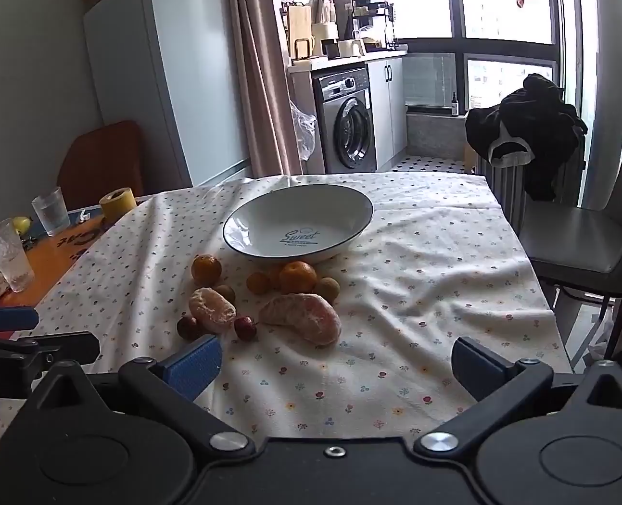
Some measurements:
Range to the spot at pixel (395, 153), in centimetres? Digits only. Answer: 273.0
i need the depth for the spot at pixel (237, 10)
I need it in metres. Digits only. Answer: 1.168
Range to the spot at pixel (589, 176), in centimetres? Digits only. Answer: 102.6
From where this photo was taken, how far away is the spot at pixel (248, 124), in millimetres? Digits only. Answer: 1396
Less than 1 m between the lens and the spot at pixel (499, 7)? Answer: Nope.
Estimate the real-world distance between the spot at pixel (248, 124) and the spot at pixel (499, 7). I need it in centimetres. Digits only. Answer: 219.6
